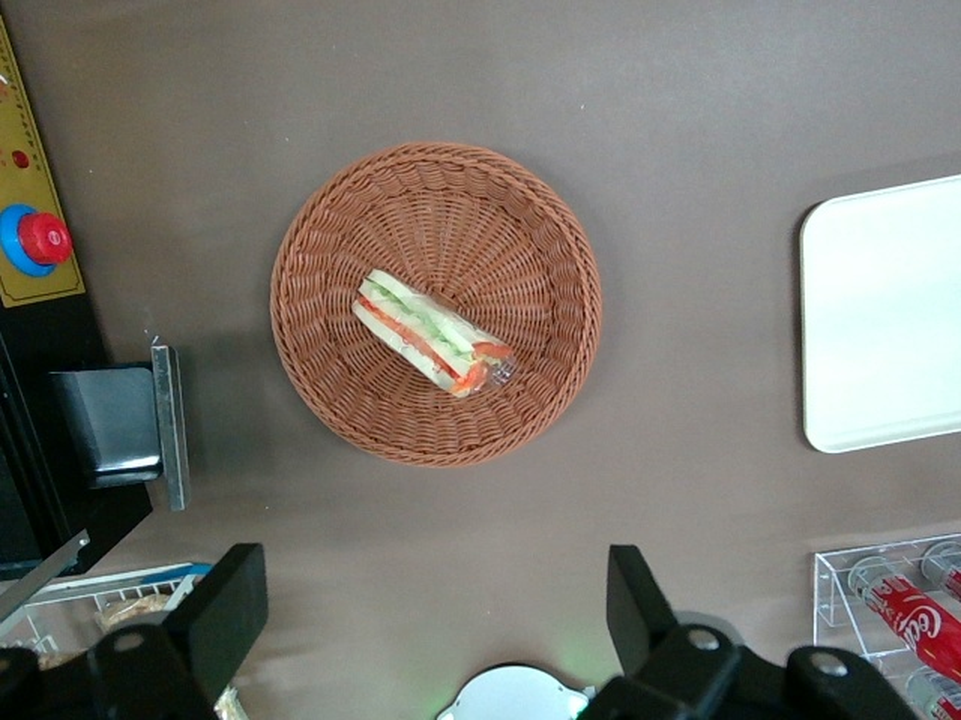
For alignment with the round reddish-brown basket @ x=316, y=225, is a left correction of the hand required? (yes/no)
yes

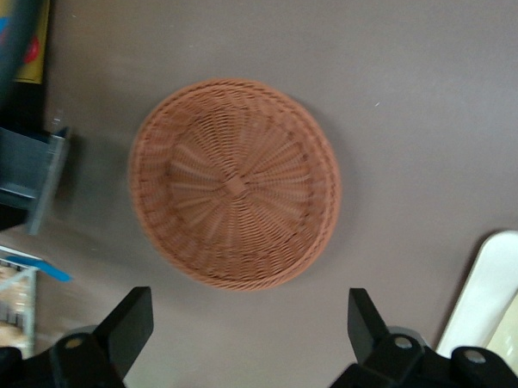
For alignment with the basket @ x=234, y=195, is a left correction of the hand required? (yes/no)
yes

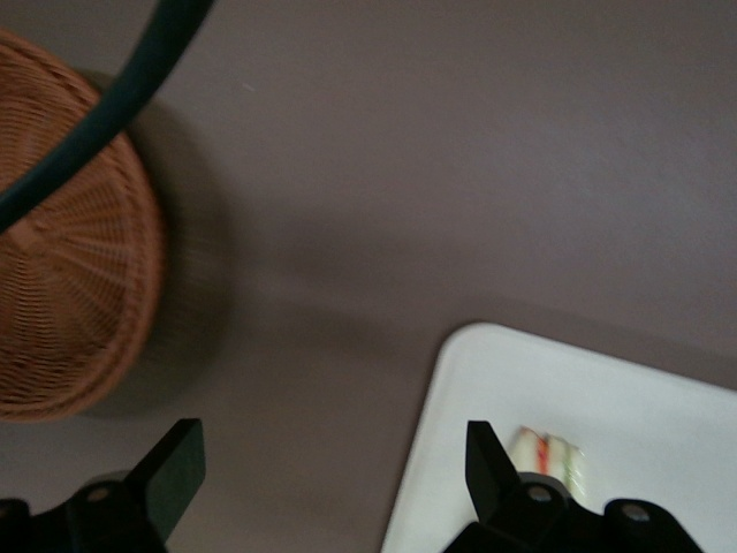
For alignment with the sandwich @ x=552, y=455, is a left correction of the hand required? (yes/no)
no

